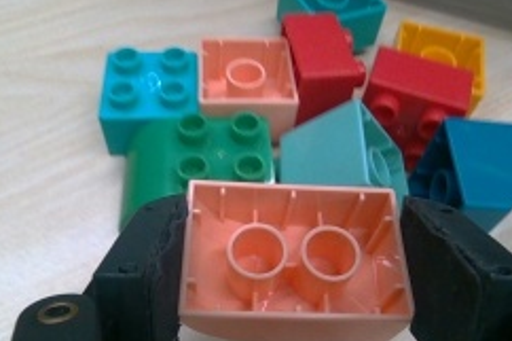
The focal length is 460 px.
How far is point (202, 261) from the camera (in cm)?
9.6
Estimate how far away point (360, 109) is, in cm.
13.6
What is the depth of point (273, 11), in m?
0.210
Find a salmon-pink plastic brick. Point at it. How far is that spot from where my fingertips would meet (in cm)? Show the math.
Where the fingertips would meet: at (294, 240), depth ~ 11.4 cm
Salmon-pink plastic brick: at (248, 83), depth ~ 16.1 cm
Ahead = object depth - fingertip depth = 16.1 - 11.4 = 4.7 cm
Right of the fingertips ~ -1.2 cm
Down from the fingertips ~ -5.2 cm
Distance = sqrt(ahead**2 + right**2 + down**2) = sqrt(4.7**2 + (-1.2)**2 + (-5.2)**2) = 7.1 cm
